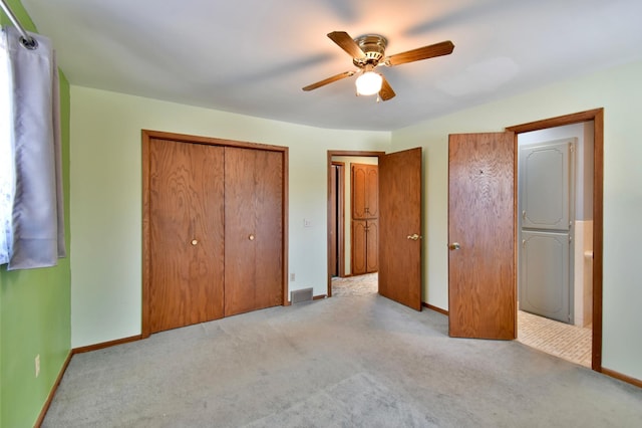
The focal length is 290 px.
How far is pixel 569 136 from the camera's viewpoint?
10.5 feet

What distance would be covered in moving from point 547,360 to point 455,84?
7.89 feet

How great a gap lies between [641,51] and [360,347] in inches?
117

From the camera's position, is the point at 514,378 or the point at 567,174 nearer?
the point at 514,378

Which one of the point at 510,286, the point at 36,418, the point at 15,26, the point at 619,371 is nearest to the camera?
the point at 15,26

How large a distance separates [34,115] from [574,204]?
445cm

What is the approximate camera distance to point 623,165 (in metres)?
2.15

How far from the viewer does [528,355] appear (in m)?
2.50

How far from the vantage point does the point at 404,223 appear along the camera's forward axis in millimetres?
3762

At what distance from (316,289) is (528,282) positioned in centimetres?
260

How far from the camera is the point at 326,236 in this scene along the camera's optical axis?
13.2ft

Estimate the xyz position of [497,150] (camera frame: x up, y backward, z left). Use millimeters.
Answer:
(602, -2785, -1664)

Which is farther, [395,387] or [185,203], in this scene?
[185,203]

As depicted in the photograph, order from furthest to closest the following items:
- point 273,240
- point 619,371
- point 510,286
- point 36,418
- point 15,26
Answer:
point 273,240 → point 510,286 → point 619,371 → point 36,418 → point 15,26

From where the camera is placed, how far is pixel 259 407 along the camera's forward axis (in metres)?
1.87

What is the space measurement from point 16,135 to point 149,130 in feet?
5.36

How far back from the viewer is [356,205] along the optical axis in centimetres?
530

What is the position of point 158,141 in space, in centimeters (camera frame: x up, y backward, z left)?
(72, -292, 161)

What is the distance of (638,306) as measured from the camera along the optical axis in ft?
6.88

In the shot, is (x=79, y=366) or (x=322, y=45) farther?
(x=79, y=366)

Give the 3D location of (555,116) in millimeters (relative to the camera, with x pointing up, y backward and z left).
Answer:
(833, -2508, -1994)

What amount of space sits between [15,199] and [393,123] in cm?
349

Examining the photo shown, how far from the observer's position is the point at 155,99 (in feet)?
9.41
